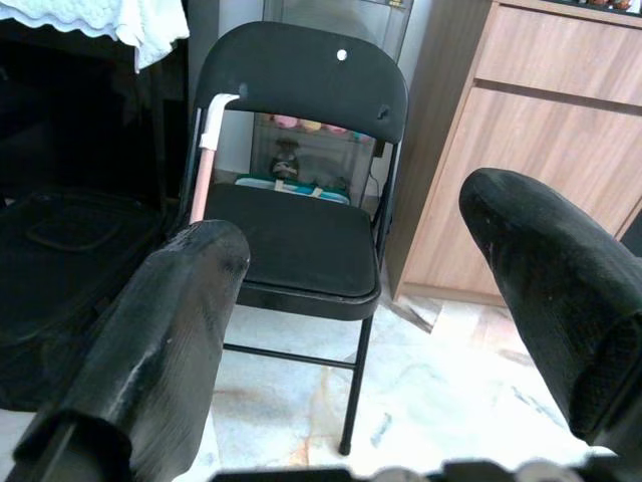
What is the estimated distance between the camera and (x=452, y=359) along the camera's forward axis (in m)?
1.074

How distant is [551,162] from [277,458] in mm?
914

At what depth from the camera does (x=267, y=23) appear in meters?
0.779

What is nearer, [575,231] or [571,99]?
[575,231]

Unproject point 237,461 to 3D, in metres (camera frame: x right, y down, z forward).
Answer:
(-0.166, 0.448, 0.783)

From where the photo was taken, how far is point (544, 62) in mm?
873

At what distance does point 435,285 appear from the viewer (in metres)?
1.202

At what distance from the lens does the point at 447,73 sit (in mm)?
1014

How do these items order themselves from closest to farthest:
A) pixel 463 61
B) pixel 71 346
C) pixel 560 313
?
1. pixel 560 313
2. pixel 71 346
3. pixel 463 61

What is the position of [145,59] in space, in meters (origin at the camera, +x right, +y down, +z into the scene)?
(-0.348, -0.337, 0.798)

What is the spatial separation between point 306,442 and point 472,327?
2.011ft

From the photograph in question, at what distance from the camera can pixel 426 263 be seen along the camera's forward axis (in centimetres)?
115.3

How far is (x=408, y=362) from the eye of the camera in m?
1.044

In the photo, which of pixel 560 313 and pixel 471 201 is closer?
pixel 560 313

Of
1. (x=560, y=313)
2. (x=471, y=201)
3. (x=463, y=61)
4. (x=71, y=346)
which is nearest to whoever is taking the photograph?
(x=560, y=313)

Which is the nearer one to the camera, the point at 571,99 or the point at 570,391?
the point at 570,391

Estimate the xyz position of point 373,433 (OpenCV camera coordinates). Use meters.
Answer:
(0.111, 0.437, 0.874)

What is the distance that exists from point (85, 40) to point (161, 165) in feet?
1.059

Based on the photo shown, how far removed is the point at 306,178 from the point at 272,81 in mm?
662

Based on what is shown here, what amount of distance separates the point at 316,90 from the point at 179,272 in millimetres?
770

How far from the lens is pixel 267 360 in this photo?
98.0 cm

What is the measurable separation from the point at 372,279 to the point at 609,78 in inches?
27.70

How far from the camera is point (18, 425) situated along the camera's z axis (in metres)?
0.776
